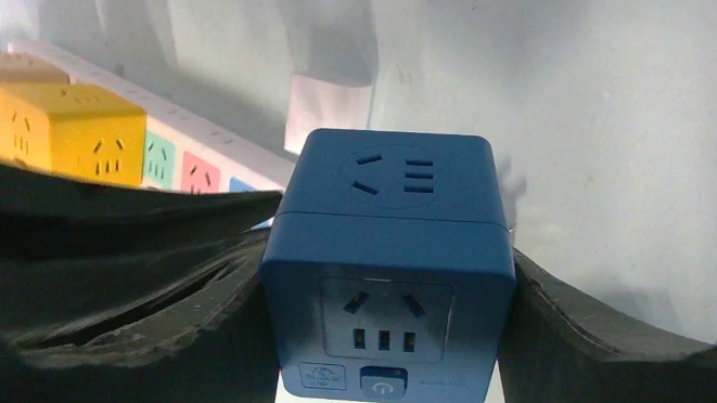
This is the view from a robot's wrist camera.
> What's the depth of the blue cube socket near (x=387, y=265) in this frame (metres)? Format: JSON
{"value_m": 0.104}
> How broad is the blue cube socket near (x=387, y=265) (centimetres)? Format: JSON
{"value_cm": 5.7}
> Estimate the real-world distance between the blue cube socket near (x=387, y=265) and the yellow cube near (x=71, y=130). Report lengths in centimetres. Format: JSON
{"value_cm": 24.2}
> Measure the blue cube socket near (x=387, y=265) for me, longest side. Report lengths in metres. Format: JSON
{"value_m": 0.079}
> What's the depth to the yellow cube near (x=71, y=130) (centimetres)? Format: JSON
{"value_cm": 25.9}
